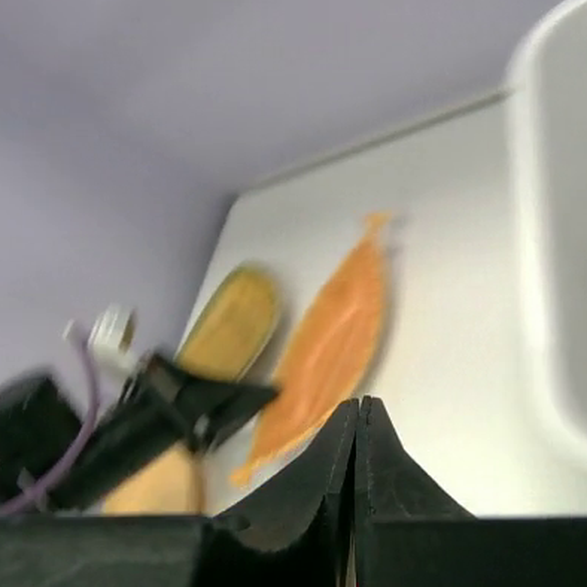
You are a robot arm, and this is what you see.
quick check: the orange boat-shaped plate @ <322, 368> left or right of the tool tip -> For the orange boat-shaped plate @ <322, 368>, it's left.
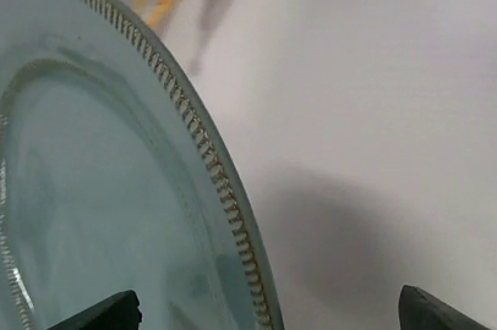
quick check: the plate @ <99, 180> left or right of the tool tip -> For the plate @ <99, 180>, it's left.
